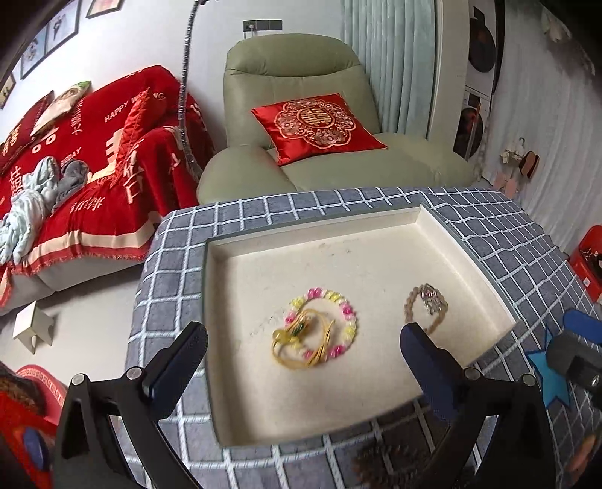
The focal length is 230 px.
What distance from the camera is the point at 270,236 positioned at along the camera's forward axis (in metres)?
0.265

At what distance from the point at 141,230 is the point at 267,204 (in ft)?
1.824

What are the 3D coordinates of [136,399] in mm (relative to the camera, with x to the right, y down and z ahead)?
(-53, 45, 48)

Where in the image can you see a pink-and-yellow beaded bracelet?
[344,312]

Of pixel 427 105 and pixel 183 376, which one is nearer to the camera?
pixel 183 376

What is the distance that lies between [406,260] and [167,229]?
335 mm

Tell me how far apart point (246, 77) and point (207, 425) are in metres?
1.204

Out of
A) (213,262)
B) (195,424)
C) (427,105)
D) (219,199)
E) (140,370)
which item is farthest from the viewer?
(427,105)

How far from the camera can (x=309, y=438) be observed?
135 mm

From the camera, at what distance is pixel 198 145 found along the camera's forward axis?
3.258 ft

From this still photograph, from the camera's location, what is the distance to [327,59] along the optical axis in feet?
2.826

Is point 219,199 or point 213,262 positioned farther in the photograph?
point 219,199

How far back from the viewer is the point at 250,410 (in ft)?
0.491

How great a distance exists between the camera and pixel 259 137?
904 mm

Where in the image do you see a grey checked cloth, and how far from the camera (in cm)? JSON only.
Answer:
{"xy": [240, 214], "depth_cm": 33.8}

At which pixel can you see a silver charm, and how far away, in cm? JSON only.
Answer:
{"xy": [426, 300], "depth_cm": 21.6}

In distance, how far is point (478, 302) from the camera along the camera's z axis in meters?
0.211

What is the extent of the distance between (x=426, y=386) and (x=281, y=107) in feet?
3.239

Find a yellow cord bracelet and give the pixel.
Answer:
(301, 351)

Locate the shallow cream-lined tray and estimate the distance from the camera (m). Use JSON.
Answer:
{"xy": [240, 407], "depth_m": 0.151}

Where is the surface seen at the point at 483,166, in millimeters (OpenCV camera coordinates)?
(1842, -936, 1717)

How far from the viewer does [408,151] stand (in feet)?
2.567
